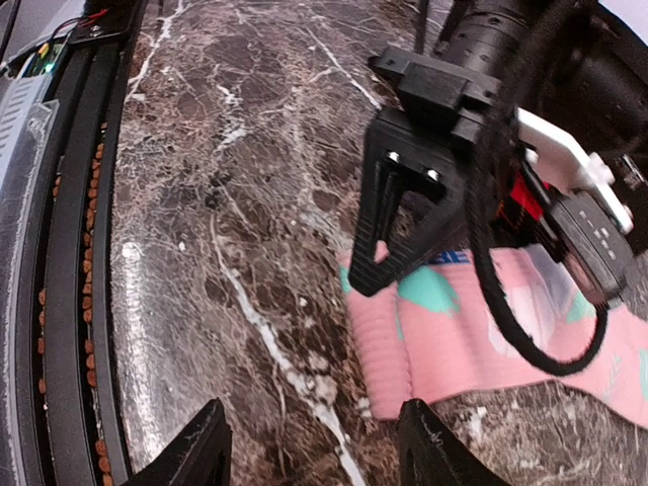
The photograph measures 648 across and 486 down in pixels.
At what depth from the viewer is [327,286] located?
0.594 feet

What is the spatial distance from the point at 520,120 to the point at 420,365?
0.400 ft

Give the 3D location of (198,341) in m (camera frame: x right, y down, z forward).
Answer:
(-0.055, 0.046, 0.154)

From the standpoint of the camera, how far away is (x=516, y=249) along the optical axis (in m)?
0.209

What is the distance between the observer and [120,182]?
7.49 inches

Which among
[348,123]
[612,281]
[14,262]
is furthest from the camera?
[348,123]

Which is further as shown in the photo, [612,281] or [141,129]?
[141,129]

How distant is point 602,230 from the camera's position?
10.5 cm

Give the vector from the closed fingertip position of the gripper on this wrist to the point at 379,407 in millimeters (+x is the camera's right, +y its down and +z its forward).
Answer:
(28, 21, 48)

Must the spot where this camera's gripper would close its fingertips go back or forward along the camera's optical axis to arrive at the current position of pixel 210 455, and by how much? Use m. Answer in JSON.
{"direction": "back", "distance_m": 0.017}

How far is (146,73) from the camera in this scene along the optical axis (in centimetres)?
24.9

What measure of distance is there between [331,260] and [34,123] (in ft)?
0.820

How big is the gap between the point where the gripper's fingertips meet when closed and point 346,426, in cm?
6.3

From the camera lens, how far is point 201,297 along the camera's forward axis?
166mm

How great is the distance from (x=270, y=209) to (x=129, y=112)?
139 millimetres

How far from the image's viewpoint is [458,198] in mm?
134

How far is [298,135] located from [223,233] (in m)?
0.094

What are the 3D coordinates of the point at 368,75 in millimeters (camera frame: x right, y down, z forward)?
(50, -156, 294)

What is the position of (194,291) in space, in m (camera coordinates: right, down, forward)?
(-0.060, 0.024, 0.166)

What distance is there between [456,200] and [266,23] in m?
0.310

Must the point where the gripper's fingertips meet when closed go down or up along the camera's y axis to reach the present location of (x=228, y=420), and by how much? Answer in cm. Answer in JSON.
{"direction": "down", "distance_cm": 2.7}

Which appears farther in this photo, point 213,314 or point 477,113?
point 213,314

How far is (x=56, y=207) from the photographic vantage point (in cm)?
17.3

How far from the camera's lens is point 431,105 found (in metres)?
0.123

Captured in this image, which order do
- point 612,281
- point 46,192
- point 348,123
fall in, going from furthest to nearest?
point 348,123 > point 46,192 > point 612,281

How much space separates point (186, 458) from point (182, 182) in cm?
16.7
